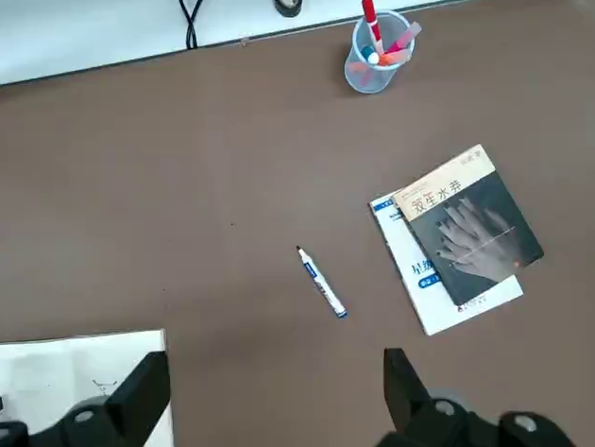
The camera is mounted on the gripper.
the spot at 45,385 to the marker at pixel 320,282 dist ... 47.3 centimetres.
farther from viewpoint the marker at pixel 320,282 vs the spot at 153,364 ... The marker at pixel 320,282.
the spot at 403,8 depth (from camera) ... 63.0 centimetres.
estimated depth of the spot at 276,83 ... 62.1 centimetres.
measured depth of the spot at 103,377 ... 58.6 centimetres.
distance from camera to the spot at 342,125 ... 61.8 centimetres.
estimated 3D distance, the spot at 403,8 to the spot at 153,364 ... 69.7 centimetres.
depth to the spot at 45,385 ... 58.7 centimetres.
